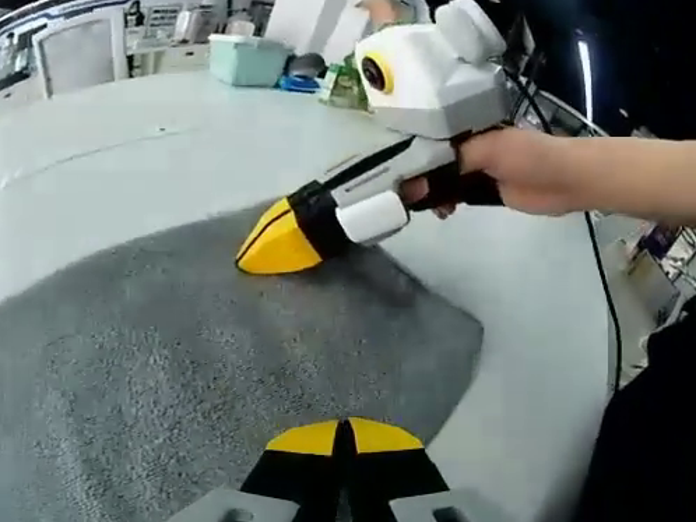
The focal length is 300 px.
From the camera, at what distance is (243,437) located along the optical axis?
105 millimetres

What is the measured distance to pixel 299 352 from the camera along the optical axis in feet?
0.482

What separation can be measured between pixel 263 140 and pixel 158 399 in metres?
0.339

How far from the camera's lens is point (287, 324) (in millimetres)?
158

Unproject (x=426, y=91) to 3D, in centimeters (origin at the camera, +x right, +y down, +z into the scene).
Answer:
(3.7, -8.3, 12.4)

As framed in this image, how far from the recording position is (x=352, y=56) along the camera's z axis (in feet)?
1.891

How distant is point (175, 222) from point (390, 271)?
0.170m

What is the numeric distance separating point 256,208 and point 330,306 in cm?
11.2

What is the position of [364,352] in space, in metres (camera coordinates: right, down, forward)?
(0.009, 0.051, 0.159)

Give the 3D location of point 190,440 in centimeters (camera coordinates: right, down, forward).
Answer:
(-6.8, 7.4, 9.5)

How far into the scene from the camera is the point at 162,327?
0.427ft

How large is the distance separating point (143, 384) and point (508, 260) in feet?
1.185

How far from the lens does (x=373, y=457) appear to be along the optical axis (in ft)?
0.245

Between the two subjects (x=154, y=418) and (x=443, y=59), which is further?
(x=443, y=59)

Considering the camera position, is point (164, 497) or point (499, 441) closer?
point (164, 497)

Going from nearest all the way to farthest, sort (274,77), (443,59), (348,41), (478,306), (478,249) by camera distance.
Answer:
(443,59)
(478,306)
(478,249)
(274,77)
(348,41)

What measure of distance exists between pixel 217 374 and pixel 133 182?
0.710ft

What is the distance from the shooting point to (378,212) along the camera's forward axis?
14.2 centimetres

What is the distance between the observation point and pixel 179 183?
0.237 meters

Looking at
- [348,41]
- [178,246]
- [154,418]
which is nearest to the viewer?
[154,418]

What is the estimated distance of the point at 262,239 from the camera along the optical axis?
0.163 m

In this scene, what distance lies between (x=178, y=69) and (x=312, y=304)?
258.3cm

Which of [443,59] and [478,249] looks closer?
[443,59]
